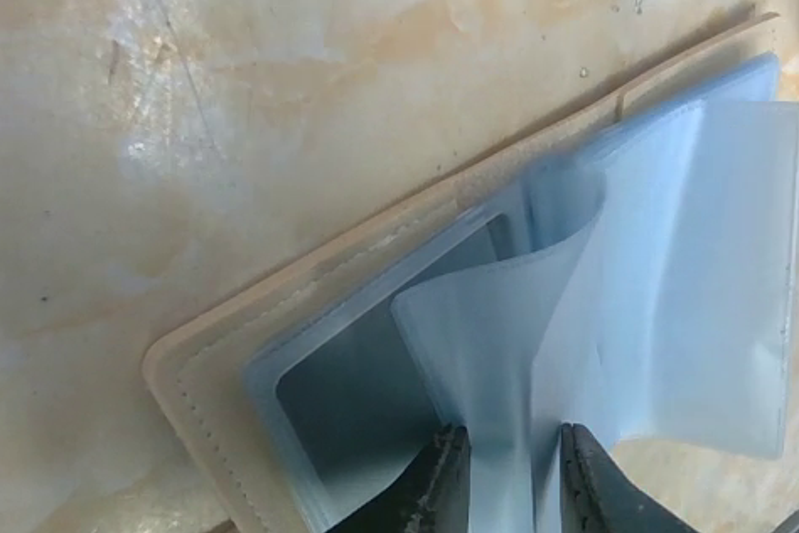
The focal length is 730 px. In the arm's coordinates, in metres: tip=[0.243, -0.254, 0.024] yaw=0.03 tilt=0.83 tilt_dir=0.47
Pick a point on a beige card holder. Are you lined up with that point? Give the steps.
Beige card holder: at (193, 365)
Where the gripper would land if it went straight down: (499, 431)
Error right in the picture ~ -0.052 m
Error up in the picture ~ 0.036 m
Picture right, in the arm's axes = (cos(yaw), sin(yaw)) = (cos(0.03), sin(0.03)) = (1.000, 0.030)
Picture up, in the arm's axes = (-sin(yaw), cos(yaw)) = (-0.030, 1.000)
Move = error right * picture right + error up * picture up = -0.052 * (1.000, 0.030) + 0.036 * (-0.030, 1.000) = (-0.053, 0.034) m
Goal = tip + move = (0.243, -0.254) + (-0.053, 0.034) = (0.190, -0.220) m
Length of the move = sqrt((-0.053)**2 + 0.034**2) = 0.063 m
Lined up (within 0.02 m)? 0.063 >= 0.02, so no
